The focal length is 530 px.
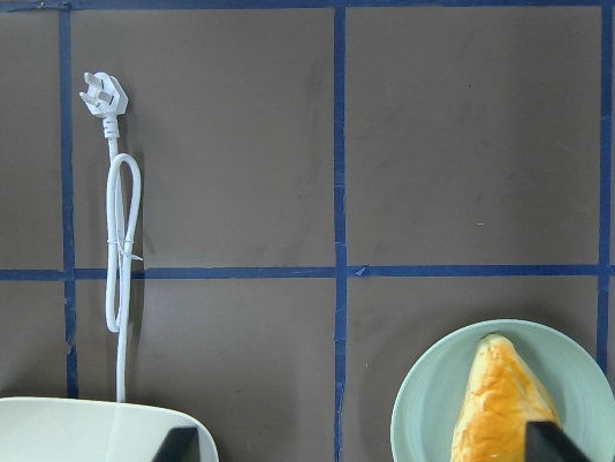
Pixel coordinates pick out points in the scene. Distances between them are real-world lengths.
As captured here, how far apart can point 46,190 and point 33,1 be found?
0.166 m

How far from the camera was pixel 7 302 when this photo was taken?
491 mm

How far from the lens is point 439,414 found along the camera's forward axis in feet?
1.551

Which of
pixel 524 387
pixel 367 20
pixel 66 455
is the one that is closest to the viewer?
pixel 66 455

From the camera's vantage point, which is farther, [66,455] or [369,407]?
[369,407]

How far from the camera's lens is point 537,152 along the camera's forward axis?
0.466 metres

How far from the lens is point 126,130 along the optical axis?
0.478 m

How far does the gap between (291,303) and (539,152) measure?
0.846 feet

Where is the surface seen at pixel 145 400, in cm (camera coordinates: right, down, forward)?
(-14.8, 15.5, 48.8)

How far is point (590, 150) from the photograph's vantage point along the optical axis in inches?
18.30

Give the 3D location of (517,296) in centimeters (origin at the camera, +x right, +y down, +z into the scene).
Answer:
(18.9, 5.9, 47.3)

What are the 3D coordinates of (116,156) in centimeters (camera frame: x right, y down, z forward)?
(-16.4, -6.4, 46.4)

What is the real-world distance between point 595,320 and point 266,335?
29.8cm

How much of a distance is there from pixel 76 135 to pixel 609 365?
1.714 ft

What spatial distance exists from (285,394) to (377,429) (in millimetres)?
90

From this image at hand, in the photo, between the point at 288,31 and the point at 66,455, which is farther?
the point at 288,31

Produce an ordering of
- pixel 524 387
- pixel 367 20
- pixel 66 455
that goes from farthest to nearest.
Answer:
1. pixel 367 20
2. pixel 524 387
3. pixel 66 455

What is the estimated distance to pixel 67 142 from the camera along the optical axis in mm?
481

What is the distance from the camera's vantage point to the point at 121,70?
476 mm

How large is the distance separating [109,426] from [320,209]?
0.250m

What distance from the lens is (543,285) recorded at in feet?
1.546

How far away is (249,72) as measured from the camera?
472 millimetres

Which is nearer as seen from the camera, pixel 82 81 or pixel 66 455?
pixel 66 455
